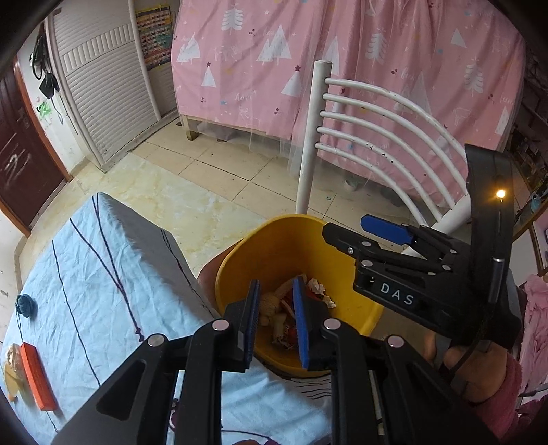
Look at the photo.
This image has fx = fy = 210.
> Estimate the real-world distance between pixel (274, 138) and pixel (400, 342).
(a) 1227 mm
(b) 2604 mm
(a)
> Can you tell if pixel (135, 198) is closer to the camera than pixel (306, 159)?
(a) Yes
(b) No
(b)
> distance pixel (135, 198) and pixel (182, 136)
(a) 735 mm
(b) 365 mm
(a)
